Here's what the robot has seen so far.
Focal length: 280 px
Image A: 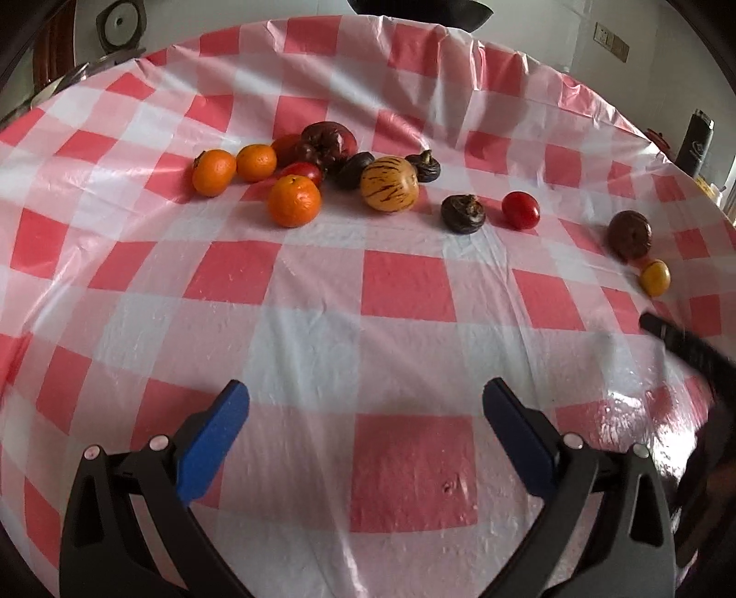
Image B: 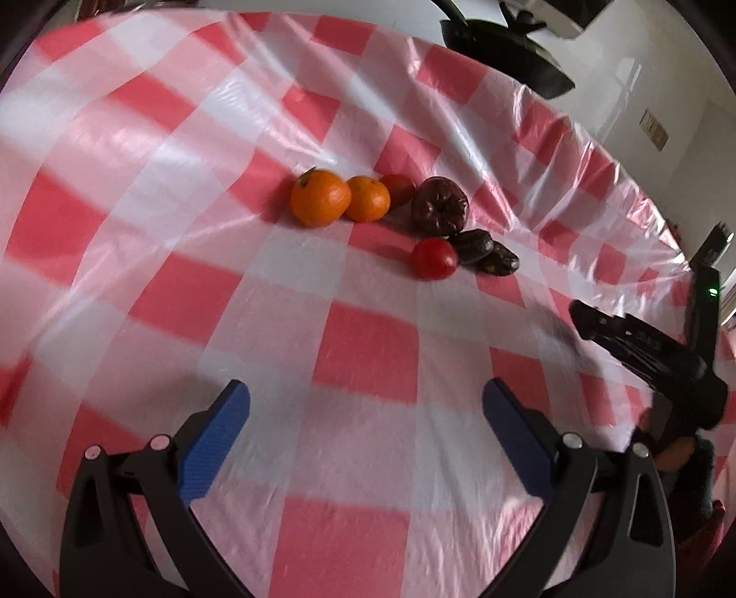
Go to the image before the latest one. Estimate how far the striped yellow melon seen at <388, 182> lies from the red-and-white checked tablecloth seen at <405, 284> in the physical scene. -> 7.7 cm
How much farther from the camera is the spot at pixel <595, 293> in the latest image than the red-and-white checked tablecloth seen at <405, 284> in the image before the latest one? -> 13.3 cm
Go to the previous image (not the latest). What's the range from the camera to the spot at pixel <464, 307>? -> 16.6 cm
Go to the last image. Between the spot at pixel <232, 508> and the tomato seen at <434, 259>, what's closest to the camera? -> the spot at pixel <232, 508>
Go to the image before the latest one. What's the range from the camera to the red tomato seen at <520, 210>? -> 21.9 cm
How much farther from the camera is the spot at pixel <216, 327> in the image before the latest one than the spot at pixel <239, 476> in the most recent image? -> 4.7 cm
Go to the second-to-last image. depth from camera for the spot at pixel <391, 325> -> 15.3 cm
